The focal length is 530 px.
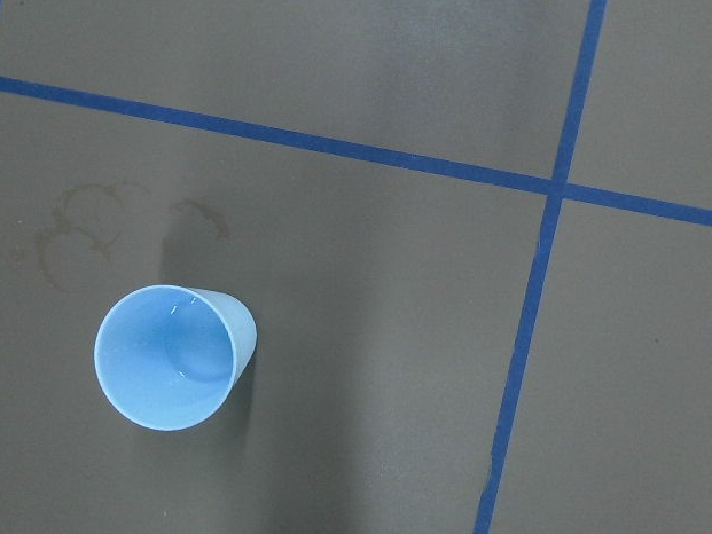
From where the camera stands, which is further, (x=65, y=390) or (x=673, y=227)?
(x=65, y=390)

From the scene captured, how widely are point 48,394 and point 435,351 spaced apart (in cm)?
27.0

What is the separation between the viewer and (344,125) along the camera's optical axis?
1.143ft

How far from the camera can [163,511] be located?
1.201 feet

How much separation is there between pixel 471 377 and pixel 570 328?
7.1cm

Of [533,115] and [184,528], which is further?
[184,528]

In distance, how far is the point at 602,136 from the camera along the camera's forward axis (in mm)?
339

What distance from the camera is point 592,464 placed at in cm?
34.6

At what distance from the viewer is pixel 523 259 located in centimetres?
34.4

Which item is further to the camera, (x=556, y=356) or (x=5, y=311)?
(x=5, y=311)

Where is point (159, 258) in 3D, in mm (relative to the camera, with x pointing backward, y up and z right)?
(-360, 6, -133)

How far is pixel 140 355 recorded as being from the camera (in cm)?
31.7

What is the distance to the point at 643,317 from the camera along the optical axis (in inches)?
13.41

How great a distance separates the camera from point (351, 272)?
0.35 m

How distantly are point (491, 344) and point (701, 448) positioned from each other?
150 millimetres

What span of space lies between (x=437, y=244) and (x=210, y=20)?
212 mm

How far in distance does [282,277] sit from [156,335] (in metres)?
0.09

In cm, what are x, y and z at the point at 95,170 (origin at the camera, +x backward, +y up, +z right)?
(-36.0, 6.6, -17.8)

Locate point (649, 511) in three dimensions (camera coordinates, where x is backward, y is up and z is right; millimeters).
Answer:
(-345, -160, 192)

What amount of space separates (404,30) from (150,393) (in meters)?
0.28

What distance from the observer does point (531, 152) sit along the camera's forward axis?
13.45 inches
